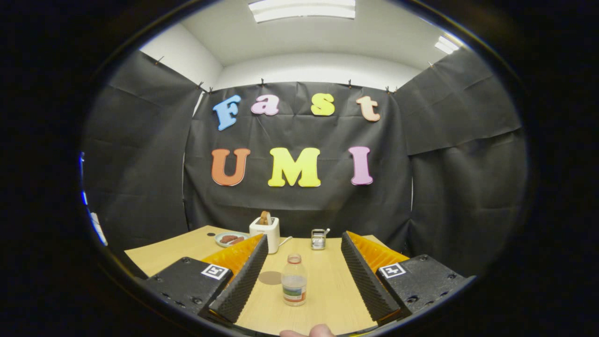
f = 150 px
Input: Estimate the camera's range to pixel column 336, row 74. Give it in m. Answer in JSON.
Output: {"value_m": 1.299}
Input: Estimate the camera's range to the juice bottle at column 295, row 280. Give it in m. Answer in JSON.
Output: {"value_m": 0.265}
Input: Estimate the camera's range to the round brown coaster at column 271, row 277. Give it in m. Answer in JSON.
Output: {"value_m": 0.405}
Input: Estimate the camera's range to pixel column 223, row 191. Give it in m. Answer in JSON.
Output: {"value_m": 1.010}
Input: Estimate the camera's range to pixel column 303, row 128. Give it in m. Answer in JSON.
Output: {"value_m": 1.101}
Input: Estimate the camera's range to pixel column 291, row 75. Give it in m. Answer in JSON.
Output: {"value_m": 1.333}
